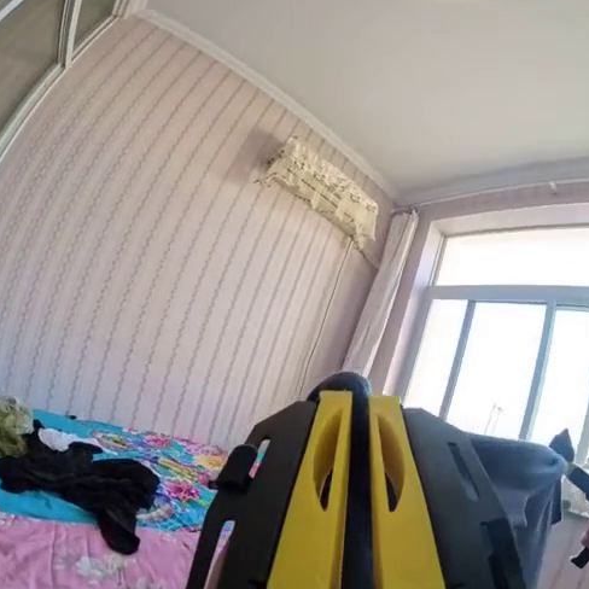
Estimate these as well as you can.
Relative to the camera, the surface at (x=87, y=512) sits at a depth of 75.5 centimeters.
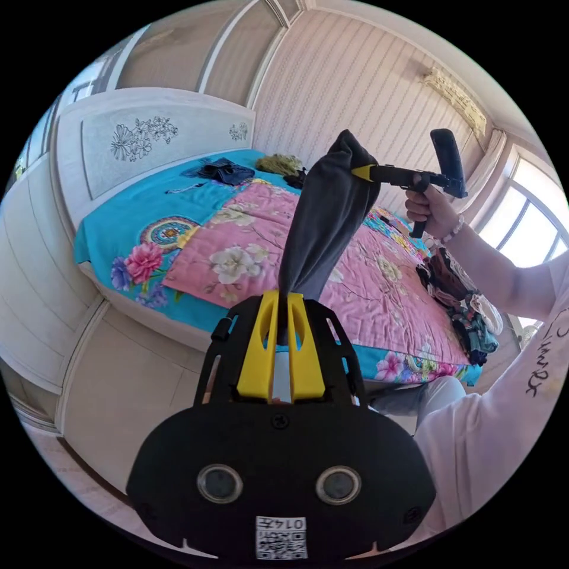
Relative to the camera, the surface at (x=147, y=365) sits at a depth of 59.0 centimeters.
